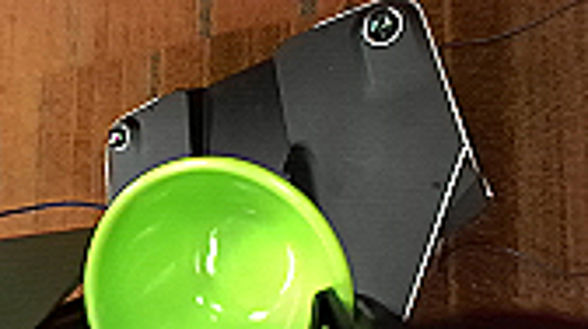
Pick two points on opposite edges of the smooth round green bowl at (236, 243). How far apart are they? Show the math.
Physical size ≈ 11.7 cm
Opposite edges: (92, 243), (337, 243)
Size in the image = 337 - 92 = 245 px
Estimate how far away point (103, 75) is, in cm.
105.4
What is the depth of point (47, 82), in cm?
116.0
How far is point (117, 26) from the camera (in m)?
1.042
